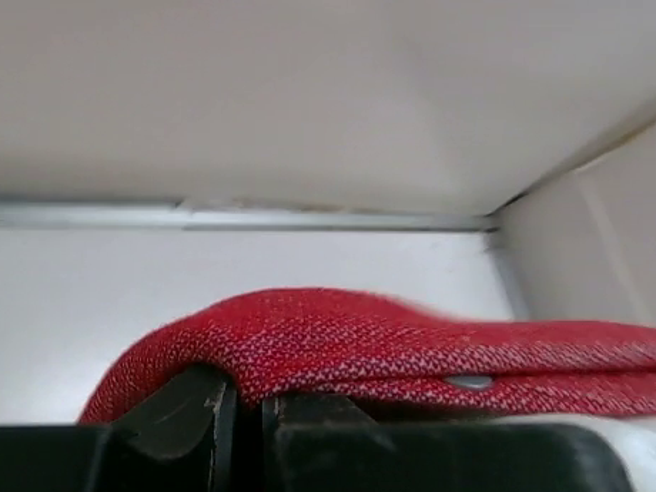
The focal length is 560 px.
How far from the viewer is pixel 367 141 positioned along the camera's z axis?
2.064ft

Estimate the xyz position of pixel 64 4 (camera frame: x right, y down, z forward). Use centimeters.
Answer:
(-17.4, -16.0, 36.0)

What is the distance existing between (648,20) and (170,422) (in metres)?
0.630

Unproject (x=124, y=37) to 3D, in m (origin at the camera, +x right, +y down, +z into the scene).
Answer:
(-0.148, -0.151, 0.399)

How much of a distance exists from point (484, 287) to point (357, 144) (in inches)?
14.64

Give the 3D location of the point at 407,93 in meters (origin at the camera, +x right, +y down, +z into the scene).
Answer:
(0.076, -0.149, 0.559)

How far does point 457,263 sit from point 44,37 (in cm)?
65.5

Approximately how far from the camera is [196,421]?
77 mm

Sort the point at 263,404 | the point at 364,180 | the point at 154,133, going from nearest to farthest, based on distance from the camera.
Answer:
the point at 263,404 → the point at 154,133 → the point at 364,180

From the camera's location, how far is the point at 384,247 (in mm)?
804

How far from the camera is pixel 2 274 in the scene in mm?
515

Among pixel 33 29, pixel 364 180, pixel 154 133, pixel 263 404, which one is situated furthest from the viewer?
pixel 364 180

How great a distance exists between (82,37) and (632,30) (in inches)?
19.85

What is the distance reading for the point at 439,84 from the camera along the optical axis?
561 mm

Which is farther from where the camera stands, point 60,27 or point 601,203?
point 601,203

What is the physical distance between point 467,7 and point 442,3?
1.02 inches

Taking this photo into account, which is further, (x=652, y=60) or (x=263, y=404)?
(x=652, y=60)

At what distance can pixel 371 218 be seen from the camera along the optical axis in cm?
81.4

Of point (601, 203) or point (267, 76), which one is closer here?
point (267, 76)

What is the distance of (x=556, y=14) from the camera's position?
0.510 meters

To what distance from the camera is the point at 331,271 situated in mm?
733

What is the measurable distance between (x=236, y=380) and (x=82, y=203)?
0.555m

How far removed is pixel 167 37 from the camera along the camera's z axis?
410mm
